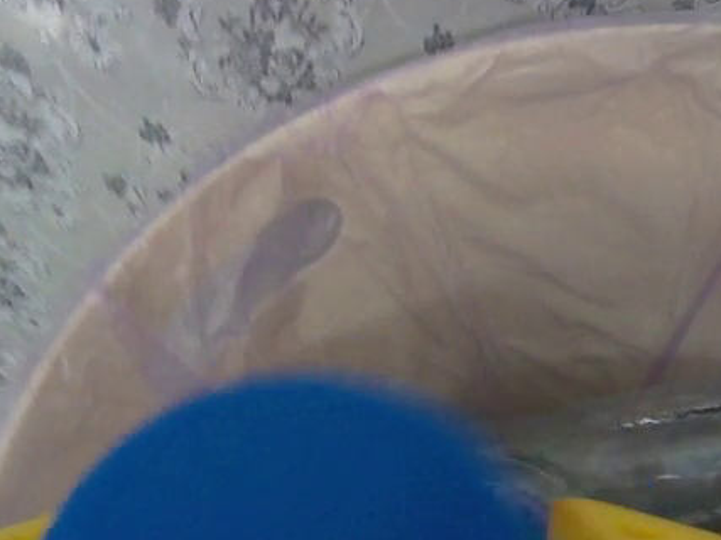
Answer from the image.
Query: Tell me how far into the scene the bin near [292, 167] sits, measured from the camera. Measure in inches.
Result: About 8.0 in
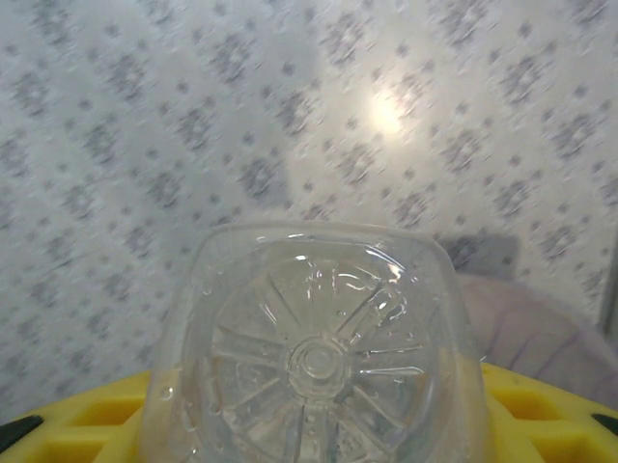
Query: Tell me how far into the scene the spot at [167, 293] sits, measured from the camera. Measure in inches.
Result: About 20.7 in
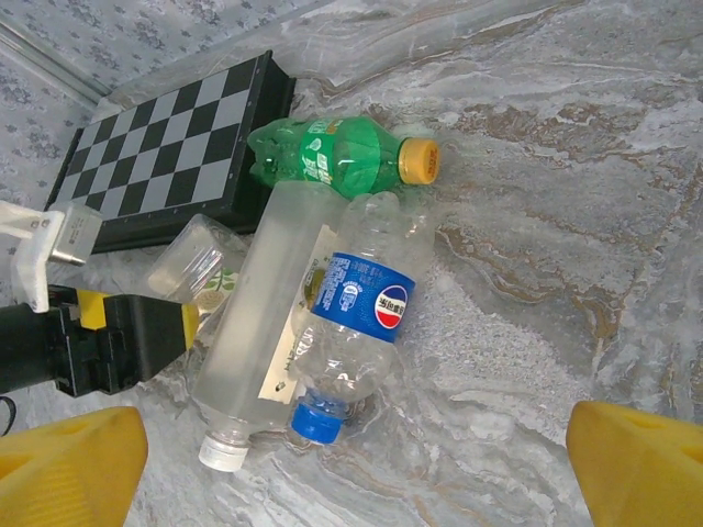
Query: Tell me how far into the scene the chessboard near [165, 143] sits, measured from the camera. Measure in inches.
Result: About 18.1 in
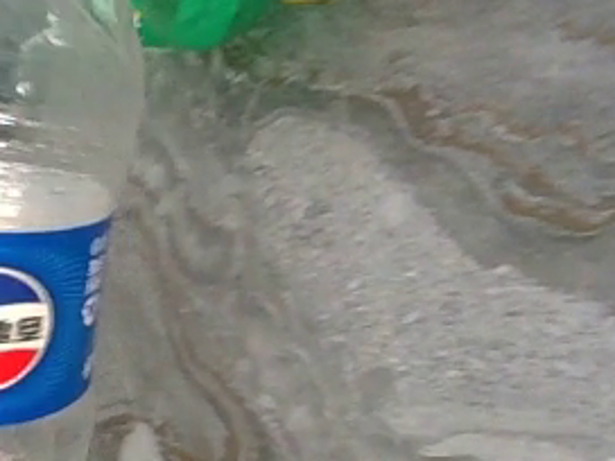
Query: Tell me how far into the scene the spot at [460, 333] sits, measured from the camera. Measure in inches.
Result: About 10.4 in
